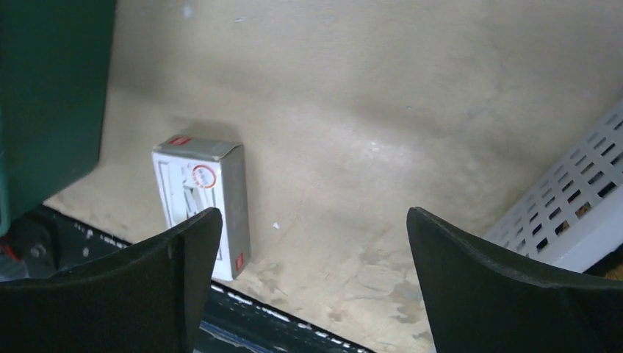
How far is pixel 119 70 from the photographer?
232mm

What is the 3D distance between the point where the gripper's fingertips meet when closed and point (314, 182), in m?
0.087

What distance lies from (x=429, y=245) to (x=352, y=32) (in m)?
0.128

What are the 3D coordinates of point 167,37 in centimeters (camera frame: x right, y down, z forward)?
(-10.0, -9.6, 21.2)

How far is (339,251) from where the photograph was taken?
0.852 ft

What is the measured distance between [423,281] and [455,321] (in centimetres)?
3.1

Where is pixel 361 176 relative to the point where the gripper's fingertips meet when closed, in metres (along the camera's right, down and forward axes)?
(0.032, -0.019, 0.074)

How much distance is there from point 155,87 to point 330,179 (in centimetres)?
14.4

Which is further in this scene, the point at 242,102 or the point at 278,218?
the point at 278,218

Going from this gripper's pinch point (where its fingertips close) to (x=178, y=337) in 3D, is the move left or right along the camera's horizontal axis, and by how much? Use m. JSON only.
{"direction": "left", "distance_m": 0.044}

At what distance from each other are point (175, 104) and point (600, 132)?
26.5 centimetres

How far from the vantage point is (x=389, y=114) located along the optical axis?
0.655ft

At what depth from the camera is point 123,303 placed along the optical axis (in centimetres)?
7.5

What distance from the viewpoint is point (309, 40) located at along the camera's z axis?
0.627 ft

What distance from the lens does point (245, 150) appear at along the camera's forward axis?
0.779ft

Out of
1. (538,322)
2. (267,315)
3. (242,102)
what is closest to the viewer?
(538,322)

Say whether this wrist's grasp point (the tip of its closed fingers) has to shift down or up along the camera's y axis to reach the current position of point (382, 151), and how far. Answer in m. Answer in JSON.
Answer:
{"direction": "up", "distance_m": 0.035}

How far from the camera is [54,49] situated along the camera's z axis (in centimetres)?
18.1

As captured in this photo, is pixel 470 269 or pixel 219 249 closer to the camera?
pixel 470 269

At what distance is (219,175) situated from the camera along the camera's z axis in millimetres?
211

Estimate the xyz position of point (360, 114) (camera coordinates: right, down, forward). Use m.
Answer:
(0.027, -0.043, 0.204)

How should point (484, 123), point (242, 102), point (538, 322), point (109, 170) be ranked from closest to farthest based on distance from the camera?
point (538, 322) → point (484, 123) → point (242, 102) → point (109, 170)

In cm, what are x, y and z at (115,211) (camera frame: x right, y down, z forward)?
(-19.3, 2.8, 30.3)

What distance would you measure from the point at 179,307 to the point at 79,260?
1.086ft

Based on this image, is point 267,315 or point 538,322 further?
point 267,315

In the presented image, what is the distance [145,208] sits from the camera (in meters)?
0.292

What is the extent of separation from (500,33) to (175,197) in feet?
0.743
